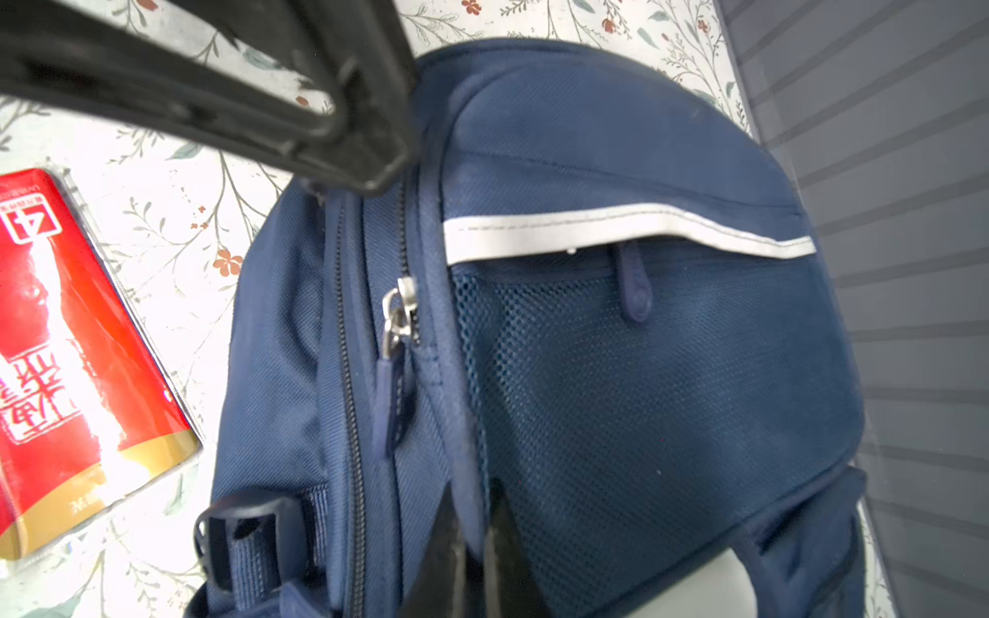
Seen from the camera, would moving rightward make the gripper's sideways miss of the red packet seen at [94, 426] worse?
yes
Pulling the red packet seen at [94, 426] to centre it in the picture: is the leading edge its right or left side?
right
